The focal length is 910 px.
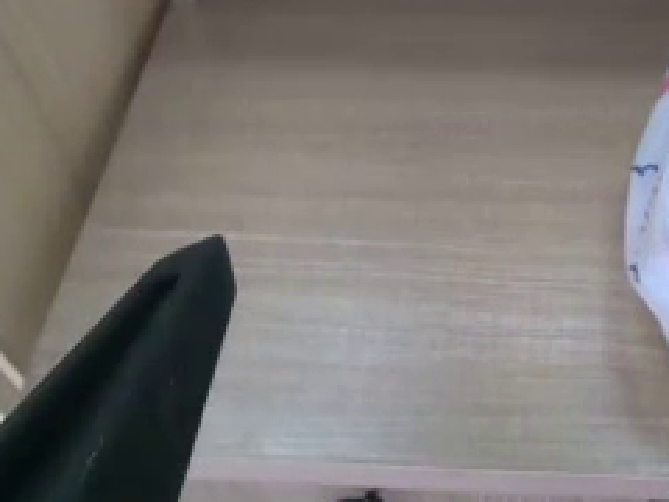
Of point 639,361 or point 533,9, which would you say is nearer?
point 639,361

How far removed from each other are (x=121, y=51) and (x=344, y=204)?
0.184 meters

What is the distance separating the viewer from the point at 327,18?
24.28 inches

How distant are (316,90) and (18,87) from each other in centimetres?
16.5

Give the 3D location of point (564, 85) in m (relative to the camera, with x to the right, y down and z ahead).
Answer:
(0.141, -0.101, 0.555)

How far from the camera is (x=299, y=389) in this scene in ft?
1.487

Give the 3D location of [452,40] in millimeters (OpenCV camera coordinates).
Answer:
(77, -134, 591)

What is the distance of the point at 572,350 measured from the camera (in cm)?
44.4

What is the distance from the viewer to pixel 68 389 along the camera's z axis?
0.103 meters

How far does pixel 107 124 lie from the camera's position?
0.592 metres

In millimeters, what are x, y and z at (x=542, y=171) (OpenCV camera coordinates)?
(119, -45, 517)

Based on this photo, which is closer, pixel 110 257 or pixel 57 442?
pixel 57 442

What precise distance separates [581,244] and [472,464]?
14.0cm

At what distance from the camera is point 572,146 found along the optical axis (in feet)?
1.719

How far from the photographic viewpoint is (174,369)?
0.368 feet

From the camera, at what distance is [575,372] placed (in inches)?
17.18

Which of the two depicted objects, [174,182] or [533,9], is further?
[533,9]

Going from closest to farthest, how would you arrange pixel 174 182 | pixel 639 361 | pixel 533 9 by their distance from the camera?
pixel 639 361 < pixel 174 182 < pixel 533 9

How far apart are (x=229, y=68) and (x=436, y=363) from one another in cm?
25.1

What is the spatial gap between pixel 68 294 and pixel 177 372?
41.2 cm

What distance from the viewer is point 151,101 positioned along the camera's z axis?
58.7cm

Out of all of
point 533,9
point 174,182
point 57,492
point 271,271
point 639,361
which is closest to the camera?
point 57,492

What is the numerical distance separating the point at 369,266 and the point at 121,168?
0.162m
